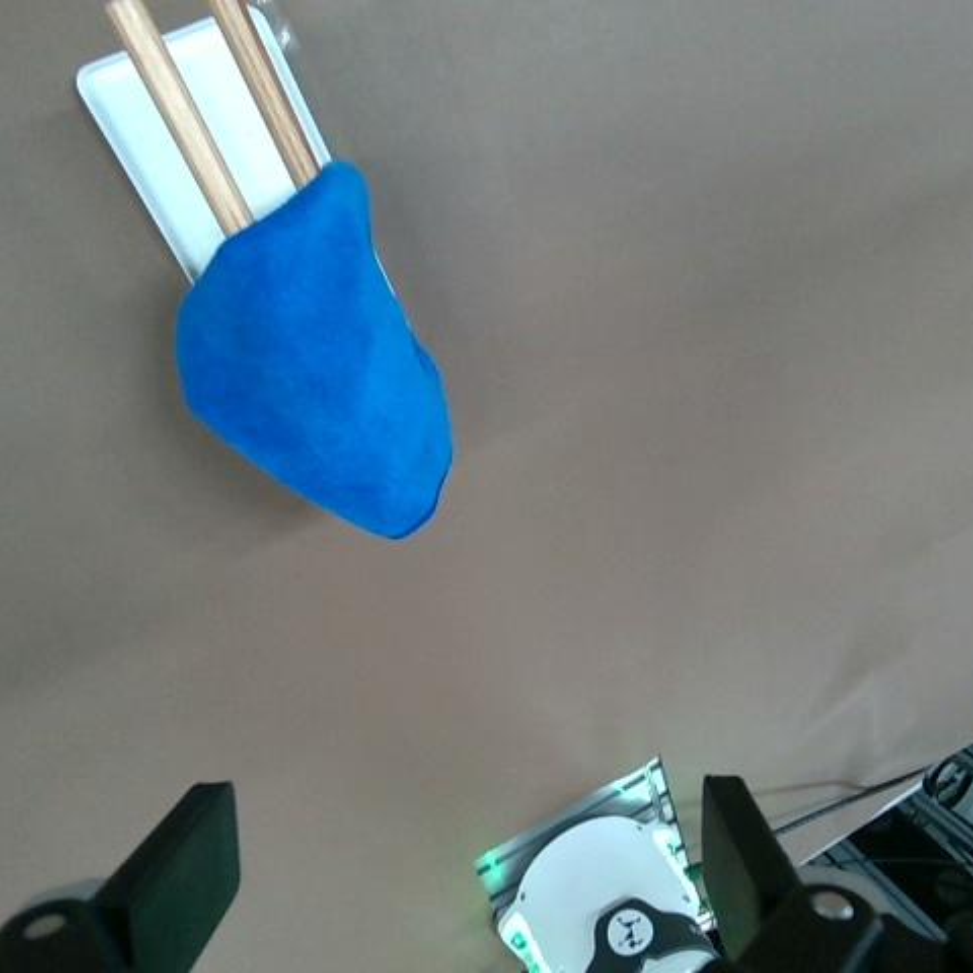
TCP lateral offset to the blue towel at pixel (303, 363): left by 3.6 in
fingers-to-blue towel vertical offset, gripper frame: up by 4.1 in
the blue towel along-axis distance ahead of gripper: 8.2 in
